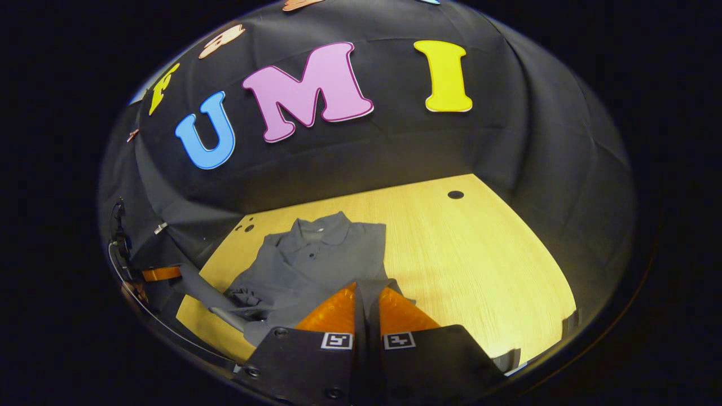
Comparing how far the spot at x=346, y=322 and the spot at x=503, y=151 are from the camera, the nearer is the spot at x=346, y=322.
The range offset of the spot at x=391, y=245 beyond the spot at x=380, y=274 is 10 cm.
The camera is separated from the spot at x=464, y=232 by 40 cm.
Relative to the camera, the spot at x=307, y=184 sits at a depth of 67 cm.
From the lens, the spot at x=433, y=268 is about 34 cm away.
